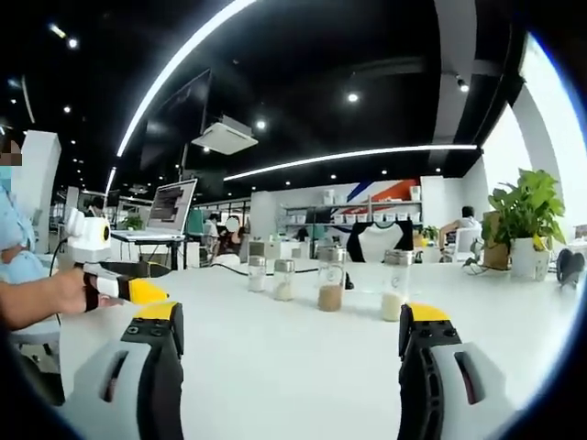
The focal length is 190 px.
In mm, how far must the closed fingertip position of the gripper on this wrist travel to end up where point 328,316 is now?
224

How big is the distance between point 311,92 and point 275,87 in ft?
1.765

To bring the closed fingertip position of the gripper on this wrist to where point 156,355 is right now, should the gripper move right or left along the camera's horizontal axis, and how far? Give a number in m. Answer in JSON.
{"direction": "left", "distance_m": 0.065}

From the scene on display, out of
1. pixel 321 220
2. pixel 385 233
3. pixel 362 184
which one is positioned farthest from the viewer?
pixel 362 184

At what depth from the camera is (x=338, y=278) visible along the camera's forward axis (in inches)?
13.41

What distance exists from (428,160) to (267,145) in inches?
162.65

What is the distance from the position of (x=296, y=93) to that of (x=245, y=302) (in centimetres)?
299.8

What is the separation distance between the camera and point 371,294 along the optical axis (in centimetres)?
42.3

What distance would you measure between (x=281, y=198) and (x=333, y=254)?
5.878m

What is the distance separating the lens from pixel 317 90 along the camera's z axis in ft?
7.826

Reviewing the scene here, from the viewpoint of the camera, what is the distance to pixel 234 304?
35.0 cm

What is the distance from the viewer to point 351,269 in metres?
0.832

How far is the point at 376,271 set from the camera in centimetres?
72.4

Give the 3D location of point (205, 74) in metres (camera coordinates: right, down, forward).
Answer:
(-0.366, -0.620, 0.594)

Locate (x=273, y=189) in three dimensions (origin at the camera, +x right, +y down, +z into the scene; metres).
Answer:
(-0.610, -1.047, 6.624)

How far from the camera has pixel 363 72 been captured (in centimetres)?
187.0

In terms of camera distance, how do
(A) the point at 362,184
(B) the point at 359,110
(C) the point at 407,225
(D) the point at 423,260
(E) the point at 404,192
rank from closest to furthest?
1. (C) the point at 407,225
2. (D) the point at 423,260
3. (B) the point at 359,110
4. (E) the point at 404,192
5. (A) the point at 362,184

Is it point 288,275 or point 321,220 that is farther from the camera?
point 321,220

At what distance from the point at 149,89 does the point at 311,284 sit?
2694mm

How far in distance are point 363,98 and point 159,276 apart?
318.1cm

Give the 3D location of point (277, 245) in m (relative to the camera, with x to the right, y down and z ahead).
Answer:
(-0.257, 0.473, 3.541)

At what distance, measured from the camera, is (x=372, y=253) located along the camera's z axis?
110.1 centimetres

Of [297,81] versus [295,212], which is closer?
[297,81]

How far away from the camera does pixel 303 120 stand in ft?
10.522

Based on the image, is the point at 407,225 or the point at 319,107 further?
the point at 319,107

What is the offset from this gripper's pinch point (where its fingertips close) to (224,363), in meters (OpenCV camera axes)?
(-0.084, 0.100, 0.029)

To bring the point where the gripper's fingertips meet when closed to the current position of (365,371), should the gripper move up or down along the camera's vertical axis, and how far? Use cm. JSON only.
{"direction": "down", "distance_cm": 10.3}
